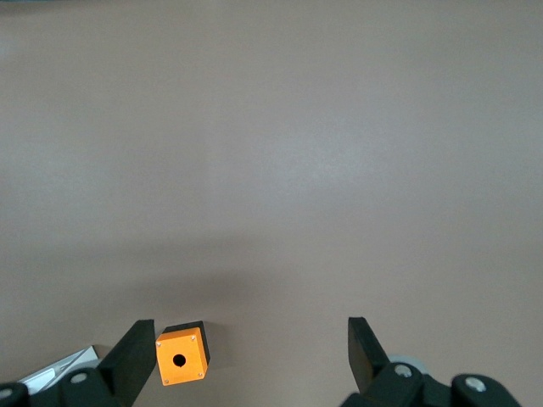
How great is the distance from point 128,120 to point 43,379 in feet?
1.559

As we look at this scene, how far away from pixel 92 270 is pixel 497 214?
0.764m

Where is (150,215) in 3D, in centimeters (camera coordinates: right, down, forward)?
(-22.5, 2.0, 60.1)

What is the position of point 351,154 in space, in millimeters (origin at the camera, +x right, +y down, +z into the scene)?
(143, -92, 601)

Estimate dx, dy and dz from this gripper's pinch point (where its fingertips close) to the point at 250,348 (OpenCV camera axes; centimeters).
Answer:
(-3.2, 21.0, 45.3)

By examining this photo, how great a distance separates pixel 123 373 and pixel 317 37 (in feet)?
2.003

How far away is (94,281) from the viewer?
1.984 feet

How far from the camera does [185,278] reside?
60.7cm

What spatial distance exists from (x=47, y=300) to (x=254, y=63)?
58.2 cm

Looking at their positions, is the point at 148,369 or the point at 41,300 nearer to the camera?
the point at 148,369

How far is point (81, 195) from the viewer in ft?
1.958

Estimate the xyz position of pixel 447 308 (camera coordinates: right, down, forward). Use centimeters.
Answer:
(33.0, 19.6, 61.8)

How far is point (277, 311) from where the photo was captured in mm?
614

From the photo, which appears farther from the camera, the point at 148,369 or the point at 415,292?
the point at 415,292

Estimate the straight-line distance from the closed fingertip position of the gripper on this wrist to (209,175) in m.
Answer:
0.462

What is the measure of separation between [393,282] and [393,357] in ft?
0.448

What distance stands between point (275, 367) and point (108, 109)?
569 mm

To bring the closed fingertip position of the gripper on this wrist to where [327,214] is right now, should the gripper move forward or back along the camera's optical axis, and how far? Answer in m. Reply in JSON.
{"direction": "forward", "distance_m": 0.442}

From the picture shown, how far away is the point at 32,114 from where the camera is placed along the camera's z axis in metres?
0.588

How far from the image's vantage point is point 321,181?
60.3 cm

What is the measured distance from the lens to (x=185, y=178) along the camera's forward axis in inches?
23.57

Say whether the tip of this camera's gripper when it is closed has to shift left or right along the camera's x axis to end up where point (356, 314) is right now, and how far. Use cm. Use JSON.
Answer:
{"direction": "right", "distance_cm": 16.7}

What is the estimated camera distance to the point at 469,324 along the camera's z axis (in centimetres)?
62.0

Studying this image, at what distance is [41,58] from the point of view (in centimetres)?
58.4

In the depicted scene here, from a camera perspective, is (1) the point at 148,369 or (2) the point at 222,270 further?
(2) the point at 222,270
